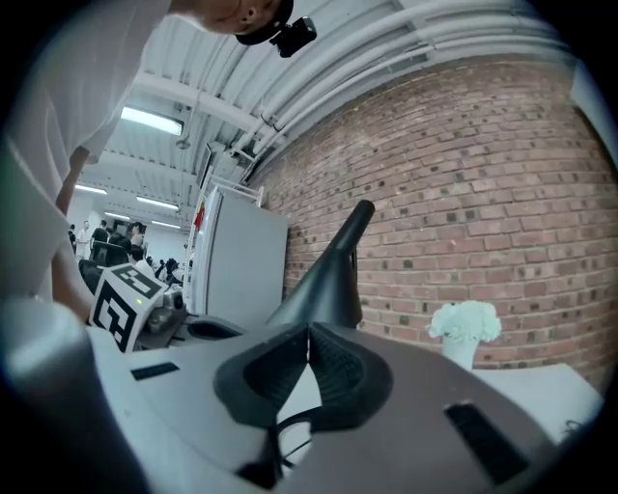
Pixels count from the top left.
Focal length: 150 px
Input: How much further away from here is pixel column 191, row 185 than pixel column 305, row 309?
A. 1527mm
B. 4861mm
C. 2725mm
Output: C. 2725mm
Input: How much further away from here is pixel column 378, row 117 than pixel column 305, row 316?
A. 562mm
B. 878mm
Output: A. 562mm
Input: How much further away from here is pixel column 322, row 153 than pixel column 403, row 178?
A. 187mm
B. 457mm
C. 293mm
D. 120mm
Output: B. 457mm
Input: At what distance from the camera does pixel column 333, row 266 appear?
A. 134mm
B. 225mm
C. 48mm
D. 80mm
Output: B. 225mm
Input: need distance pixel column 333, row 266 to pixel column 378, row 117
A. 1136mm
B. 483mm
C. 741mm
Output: A. 1136mm
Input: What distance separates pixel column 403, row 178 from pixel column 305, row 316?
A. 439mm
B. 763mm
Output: B. 763mm
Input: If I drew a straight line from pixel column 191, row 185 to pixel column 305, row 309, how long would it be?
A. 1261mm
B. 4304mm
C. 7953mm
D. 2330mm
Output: B. 4304mm
